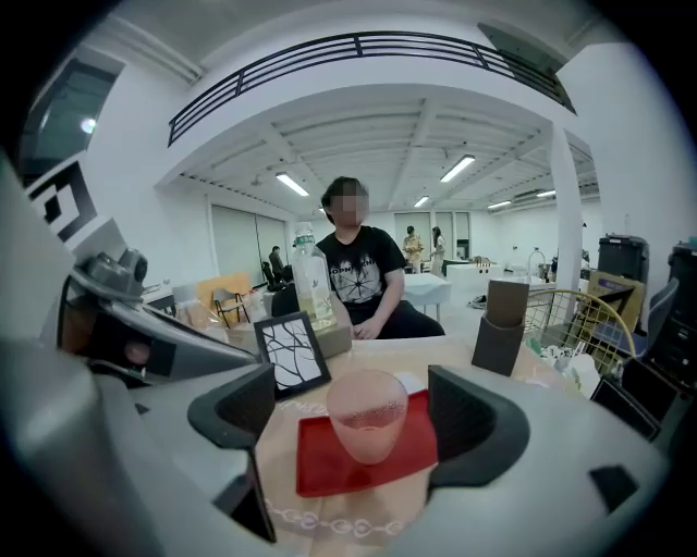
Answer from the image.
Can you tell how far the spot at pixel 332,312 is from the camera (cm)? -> The distance between the lens and the spot at pixel 332,312 is 36.8 cm.
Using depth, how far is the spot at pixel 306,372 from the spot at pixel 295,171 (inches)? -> The real-world distance between the spot at pixel 306,372 and the spot at pixel 295,171 is approximately 127.2 in.
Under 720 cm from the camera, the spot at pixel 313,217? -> yep
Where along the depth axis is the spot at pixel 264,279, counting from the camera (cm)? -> The spot at pixel 264,279 sits 433.6 cm from the camera.
